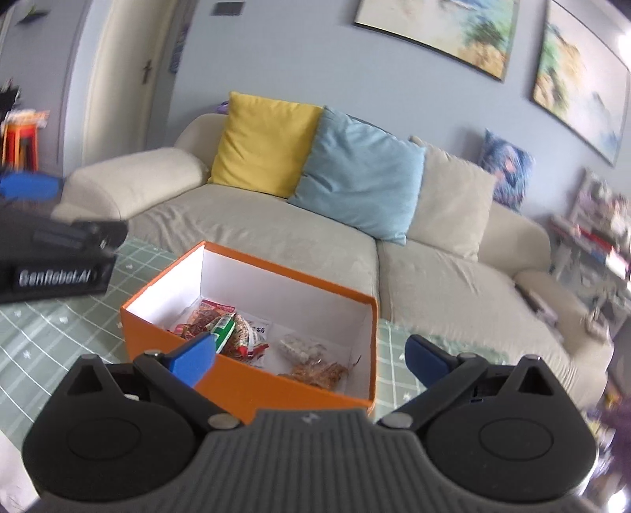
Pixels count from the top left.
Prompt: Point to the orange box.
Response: 276,389

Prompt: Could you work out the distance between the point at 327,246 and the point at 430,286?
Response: around 0.307 m

